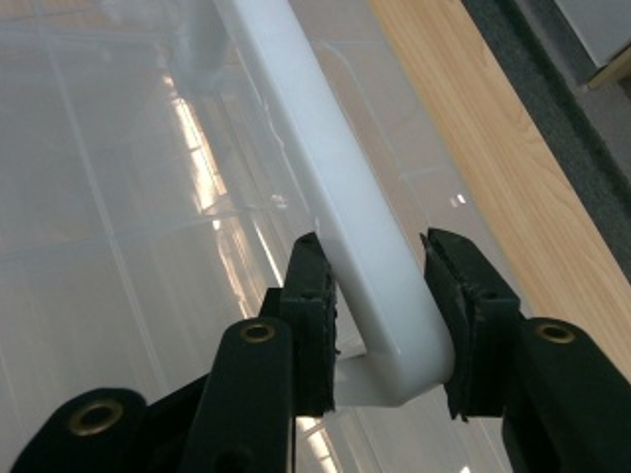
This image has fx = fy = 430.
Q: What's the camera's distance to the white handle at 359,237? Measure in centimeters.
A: approximately 9.0cm
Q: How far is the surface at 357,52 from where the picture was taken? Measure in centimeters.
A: approximately 40.8cm
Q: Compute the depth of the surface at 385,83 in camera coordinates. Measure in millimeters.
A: approximately 402mm
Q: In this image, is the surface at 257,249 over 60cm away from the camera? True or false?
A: false
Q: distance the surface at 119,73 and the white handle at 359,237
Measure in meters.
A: approximately 0.339m
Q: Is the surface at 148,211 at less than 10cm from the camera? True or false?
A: false
